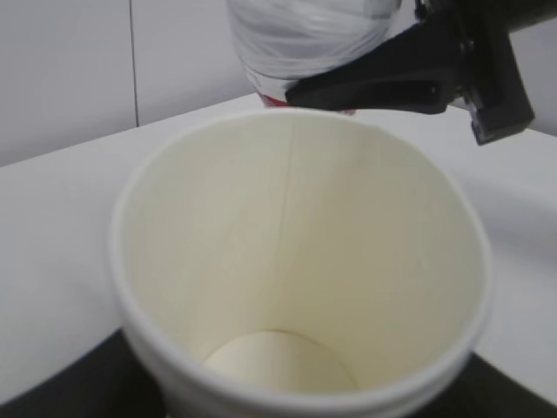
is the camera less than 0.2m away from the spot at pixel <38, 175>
No.
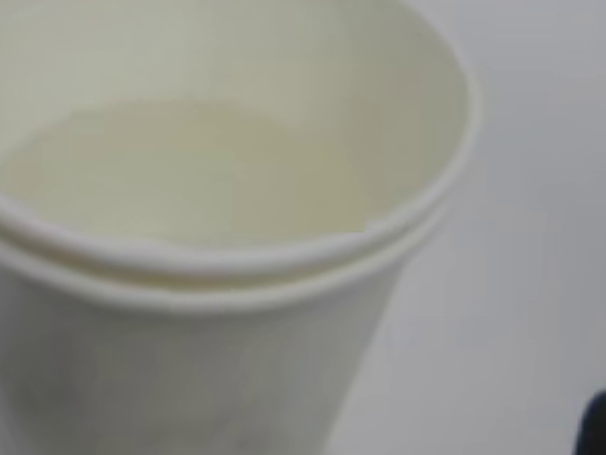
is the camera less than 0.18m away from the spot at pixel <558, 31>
No.
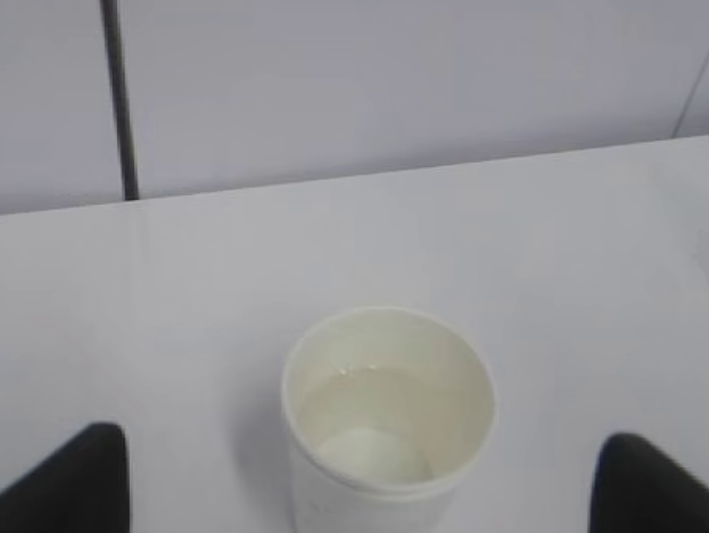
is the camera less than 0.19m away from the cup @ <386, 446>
No.
